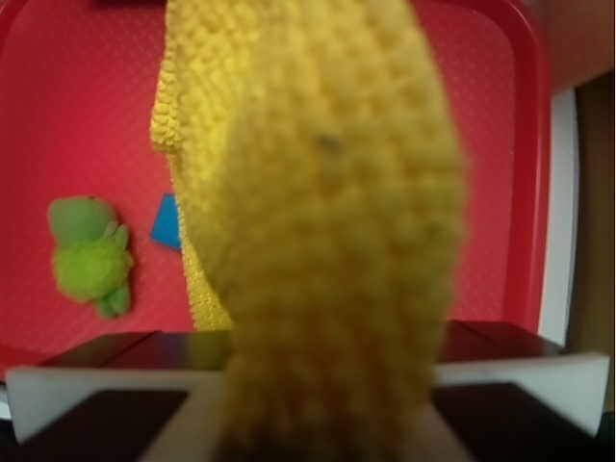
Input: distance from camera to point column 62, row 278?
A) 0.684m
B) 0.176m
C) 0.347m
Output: B) 0.176m
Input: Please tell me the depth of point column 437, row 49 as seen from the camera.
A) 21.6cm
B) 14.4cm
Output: A) 21.6cm
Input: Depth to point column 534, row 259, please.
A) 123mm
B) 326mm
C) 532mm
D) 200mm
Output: D) 200mm
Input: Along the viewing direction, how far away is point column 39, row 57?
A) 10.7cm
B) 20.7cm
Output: B) 20.7cm
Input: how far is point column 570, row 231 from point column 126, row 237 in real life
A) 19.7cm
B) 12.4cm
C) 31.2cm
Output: C) 31.2cm
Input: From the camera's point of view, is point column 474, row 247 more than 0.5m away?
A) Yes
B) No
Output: B) No
